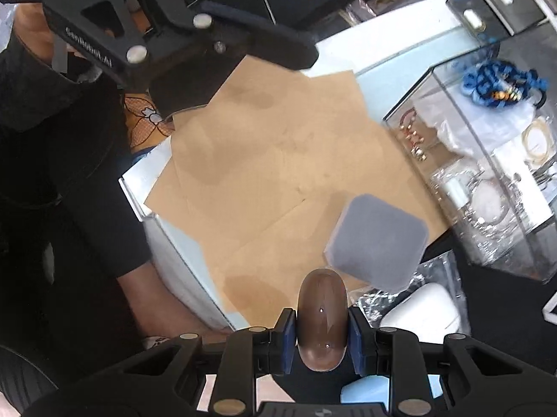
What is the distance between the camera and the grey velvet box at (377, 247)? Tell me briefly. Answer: Somewhere near 0.178 m.
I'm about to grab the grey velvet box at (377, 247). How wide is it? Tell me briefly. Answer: Roughly 0.054 m.
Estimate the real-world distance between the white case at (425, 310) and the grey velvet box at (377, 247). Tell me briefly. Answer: I'd say 0.060 m.
